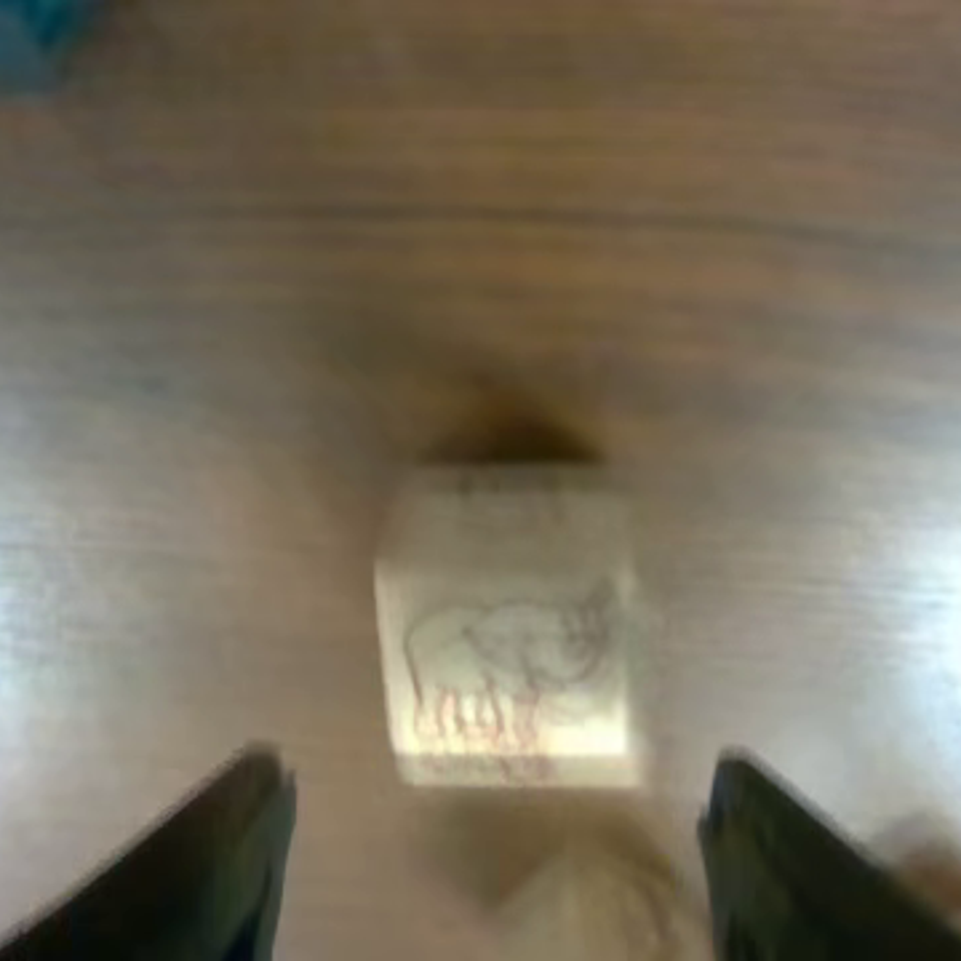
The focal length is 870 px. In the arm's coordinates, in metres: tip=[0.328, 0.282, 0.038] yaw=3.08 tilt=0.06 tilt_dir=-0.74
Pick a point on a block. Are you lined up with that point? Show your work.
Block: pixel (508, 596)
Spot straight below the gripper: (496, 703)
Offset right in the picture: about 0.001 m
Offset up in the picture: about 0.013 m
Picture right, in the arm's axes = (cos(yaw), sin(yaw)) = (cos(3.08), sin(3.08)) = (-0.998, 0.062)
Picture up, in the arm's axes = (-sin(yaw), cos(yaw)) = (-0.062, -0.998)
Move = offset right * picture right + offset up * picture up = 0.001 * (-0.998, 0.062) + 0.013 * (-0.062, -0.998) = (-0.002, -0.013) m
Target = tip + move = (0.328, 0.282) + (-0.002, -0.013) = (0.326, 0.269) m
Length of the move = sqrt((-0.002)^2 + (-0.013)^2) = 0.013 m
Lined up (within 0.02 m)? 0.013 < 0.02, so yes
